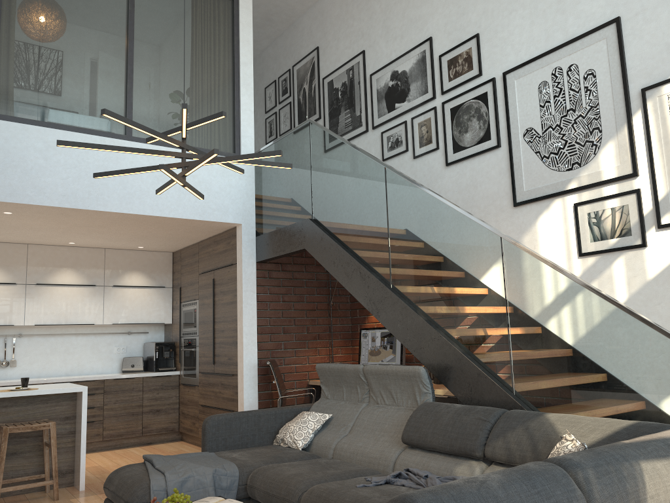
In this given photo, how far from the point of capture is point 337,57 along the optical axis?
23.7 feet

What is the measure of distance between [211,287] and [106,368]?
1.96m

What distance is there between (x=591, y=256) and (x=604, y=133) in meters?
0.90

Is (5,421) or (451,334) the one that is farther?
(5,421)

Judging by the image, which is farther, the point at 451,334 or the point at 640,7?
the point at 640,7

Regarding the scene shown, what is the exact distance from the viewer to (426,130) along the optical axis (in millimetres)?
5793

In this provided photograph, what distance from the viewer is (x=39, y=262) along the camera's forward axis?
6.80 m

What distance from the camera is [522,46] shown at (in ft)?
16.1

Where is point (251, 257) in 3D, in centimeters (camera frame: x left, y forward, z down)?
(87, 607, 6)

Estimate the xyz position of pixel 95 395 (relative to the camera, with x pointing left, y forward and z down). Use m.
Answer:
(2.76, 6.70, 1.66)

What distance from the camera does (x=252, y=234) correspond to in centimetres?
611

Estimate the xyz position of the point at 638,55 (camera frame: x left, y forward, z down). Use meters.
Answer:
(-2.13, 4.08, -1.37)

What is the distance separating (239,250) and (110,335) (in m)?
2.57

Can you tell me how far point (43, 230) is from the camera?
602 centimetres

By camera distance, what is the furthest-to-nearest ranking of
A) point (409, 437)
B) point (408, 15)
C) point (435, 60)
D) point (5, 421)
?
1. point (408, 15)
2. point (435, 60)
3. point (5, 421)
4. point (409, 437)

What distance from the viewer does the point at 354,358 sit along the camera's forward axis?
21.6ft

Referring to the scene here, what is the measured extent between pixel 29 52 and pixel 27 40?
4.5 inches

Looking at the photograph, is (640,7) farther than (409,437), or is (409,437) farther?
(640,7)

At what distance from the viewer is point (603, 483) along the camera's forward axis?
1.85 meters

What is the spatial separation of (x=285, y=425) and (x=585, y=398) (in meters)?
2.28

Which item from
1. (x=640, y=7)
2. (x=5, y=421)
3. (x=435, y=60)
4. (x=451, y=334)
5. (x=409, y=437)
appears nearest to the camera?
(x=409, y=437)

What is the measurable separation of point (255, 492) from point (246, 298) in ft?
8.89

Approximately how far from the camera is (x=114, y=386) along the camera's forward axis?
269 inches
